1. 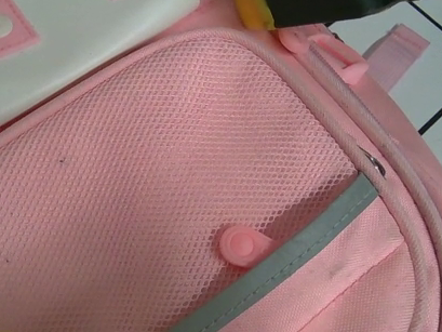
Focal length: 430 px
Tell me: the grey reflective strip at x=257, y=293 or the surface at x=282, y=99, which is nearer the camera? Closer: the grey reflective strip at x=257, y=293
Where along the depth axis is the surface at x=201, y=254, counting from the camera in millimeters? 142 mm or so.
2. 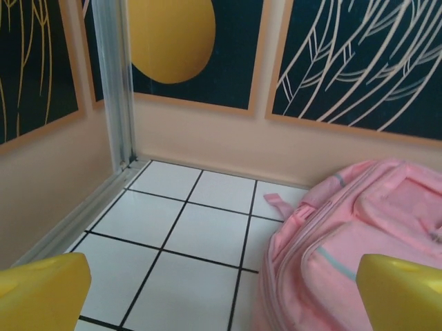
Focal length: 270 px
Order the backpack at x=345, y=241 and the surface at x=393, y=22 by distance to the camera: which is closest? The backpack at x=345, y=241, it seems.
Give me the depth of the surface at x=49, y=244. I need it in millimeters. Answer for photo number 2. Roughly 347 mm.
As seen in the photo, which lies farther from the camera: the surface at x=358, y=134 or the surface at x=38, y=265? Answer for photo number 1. My answer is the surface at x=358, y=134.
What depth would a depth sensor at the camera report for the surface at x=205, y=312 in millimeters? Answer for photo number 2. Roughly 272 mm from the viewpoint.
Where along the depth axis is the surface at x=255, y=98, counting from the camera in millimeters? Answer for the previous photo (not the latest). Maybe 171 mm.
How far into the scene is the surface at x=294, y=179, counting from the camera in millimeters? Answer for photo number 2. It's 508 mm away.
